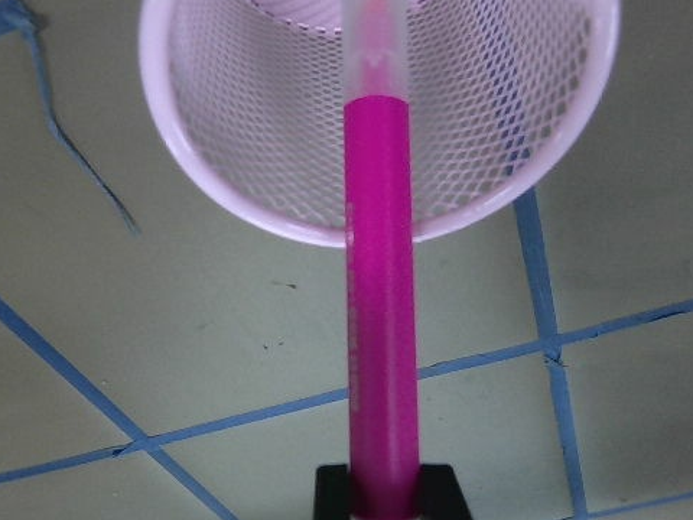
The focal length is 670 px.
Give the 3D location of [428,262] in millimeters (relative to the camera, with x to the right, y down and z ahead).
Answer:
(37, 1, 306)

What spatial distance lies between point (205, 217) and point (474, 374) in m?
0.180

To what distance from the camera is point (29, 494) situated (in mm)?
431

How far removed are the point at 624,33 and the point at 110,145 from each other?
18.7cm

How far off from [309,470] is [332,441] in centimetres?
3.7

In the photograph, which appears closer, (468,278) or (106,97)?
(106,97)

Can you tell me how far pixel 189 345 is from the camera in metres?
0.336

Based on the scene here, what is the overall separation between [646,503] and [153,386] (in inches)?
15.03

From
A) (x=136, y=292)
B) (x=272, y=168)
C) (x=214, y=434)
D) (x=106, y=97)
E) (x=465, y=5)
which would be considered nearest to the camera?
(x=272, y=168)

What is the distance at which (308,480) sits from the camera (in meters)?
0.444

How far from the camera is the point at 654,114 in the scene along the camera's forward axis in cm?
25.9

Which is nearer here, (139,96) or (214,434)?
(139,96)

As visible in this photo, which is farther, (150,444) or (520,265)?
(150,444)

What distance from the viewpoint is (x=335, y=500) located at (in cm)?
13.9

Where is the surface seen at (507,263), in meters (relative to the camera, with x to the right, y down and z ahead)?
(0.074, 0.002, 0.311)

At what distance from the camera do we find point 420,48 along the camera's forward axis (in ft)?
0.633

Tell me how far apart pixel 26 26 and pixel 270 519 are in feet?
1.241

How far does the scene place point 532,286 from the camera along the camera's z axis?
0.324 metres

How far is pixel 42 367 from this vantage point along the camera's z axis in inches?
13.36

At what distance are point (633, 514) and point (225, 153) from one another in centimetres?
50.1

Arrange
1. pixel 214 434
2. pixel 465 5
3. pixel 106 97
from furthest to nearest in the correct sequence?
1. pixel 214 434
2. pixel 106 97
3. pixel 465 5

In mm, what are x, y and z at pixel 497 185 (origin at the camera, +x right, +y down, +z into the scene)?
(34, -17, 153)

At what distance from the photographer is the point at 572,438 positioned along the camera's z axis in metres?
0.431
